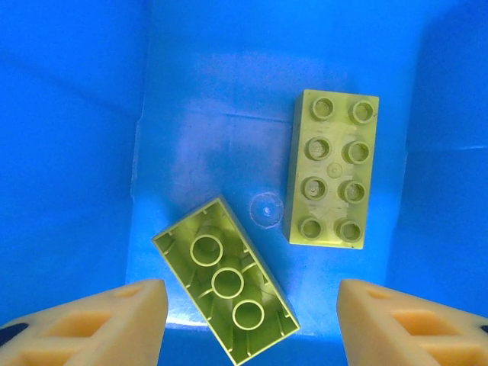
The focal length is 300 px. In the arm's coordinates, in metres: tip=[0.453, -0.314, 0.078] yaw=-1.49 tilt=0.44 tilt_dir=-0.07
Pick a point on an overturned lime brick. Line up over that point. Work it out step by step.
Overturned lime brick: at (226, 281)
Going straight down, the gripper lands at: (247, 270)
Offset right in the image ~ -0.009 m
Offset up in the image ~ -0.006 m
Image right, in the arm's axes = (cos(yaw), sin(yaw)) = (cos(-1.49), sin(-1.49)) = (0.081, -0.997)
Image up, in the arm's axes = (-sin(yaw), cos(yaw)) = (0.997, 0.081)
Move = offset right * image right + offset up * image up = -0.009 * (0.081, -0.997) + (-0.006) * (0.997, 0.081) = (-0.007, 0.008) m
New position = tip + move = (0.453, -0.314) + (-0.007, 0.008) = (0.446, -0.306) m
Length of the move = sqrt((-0.007)**2 + 0.008**2) = 0.011 m
Lined up to begin with (within 0.02 m)? 0.011 < 0.02, so yes
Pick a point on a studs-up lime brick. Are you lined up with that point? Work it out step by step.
Studs-up lime brick: at (334, 178)
Going straight down, the gripper lands at: (247, 270)
Offset right in the image ~ 0.035 m
Offset up in the image ~ 0.036 m
Image right, in the arm's axes = (cos(yaw), sin(yaw)) = (cos(-1.49), sin(-1.49)) = (0.081, -0.997)
Image up, in the arm's axes = (-sin(yaw), cos(yaw)) = (0.997, 0.081)
Move = offset right * image right + offset up * image up = 0.035 * (0.081, -0.997) + 0.036 * (0.997, 0.081) = (0.039, -0.032) m
New position = tip + move = (0.453, -0.314) + (0.039, -0.032) = (0.492, -0.346) m
Length of the move = sqrt(0.039**2 + (-0.032)**2) = 0.050 m
Lined up (within 0.02 m)? 0.050 >= 0.02, so no
